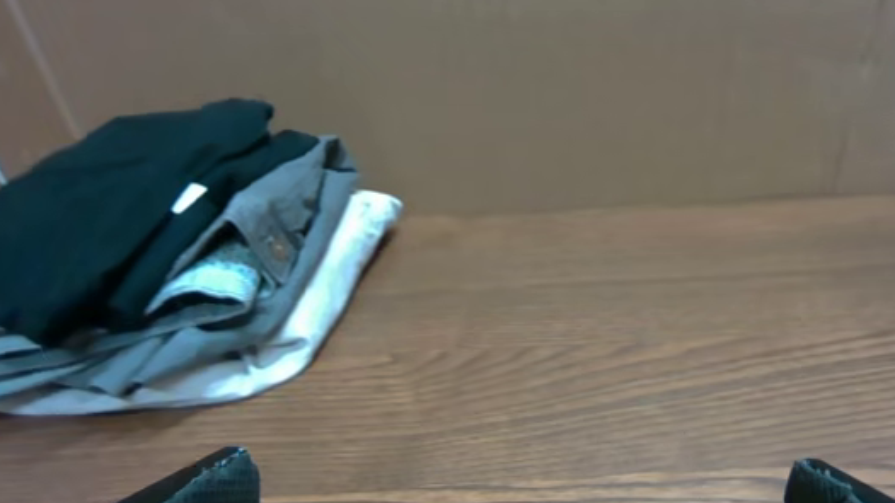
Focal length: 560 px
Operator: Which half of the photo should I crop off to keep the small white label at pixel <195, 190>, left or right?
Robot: right
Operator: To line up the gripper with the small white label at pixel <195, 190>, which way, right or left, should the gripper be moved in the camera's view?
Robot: left
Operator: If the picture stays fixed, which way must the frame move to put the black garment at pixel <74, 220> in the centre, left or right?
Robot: left
